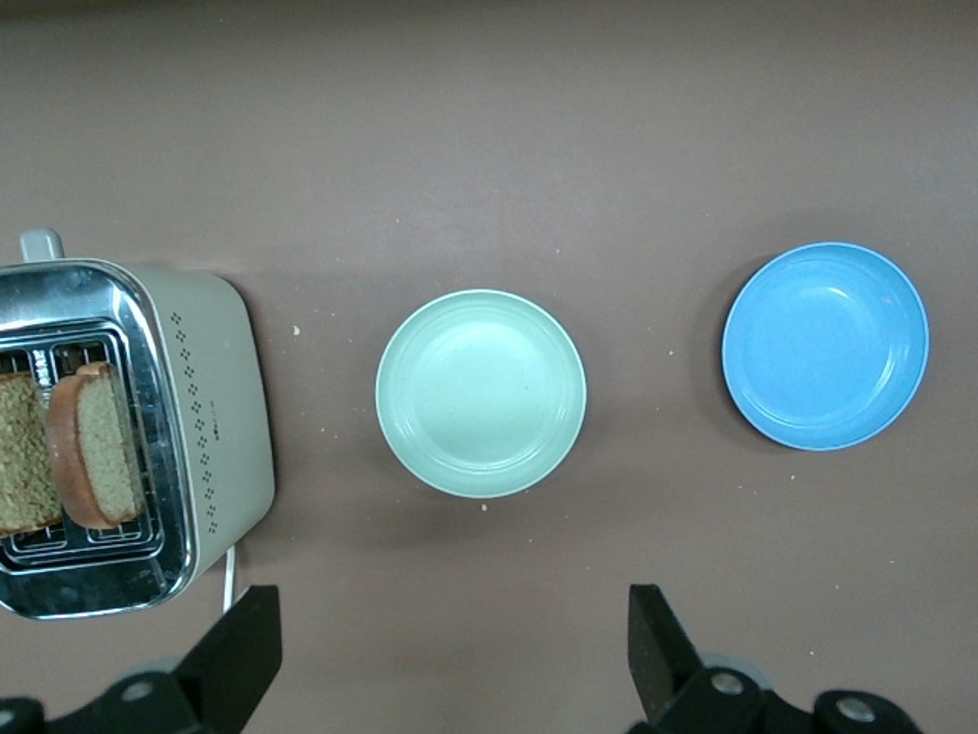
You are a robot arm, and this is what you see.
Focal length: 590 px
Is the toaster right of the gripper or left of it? Left.
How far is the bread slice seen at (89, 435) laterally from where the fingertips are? Left 24.5 centimetres.
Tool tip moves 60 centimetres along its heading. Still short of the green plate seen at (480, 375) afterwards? Nope.
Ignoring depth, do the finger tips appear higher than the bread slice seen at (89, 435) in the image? Nope.
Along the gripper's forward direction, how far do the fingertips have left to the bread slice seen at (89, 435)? 20.6 centimetres.
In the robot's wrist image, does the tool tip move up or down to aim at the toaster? Up.
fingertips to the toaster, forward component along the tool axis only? 26.4 centimetres.
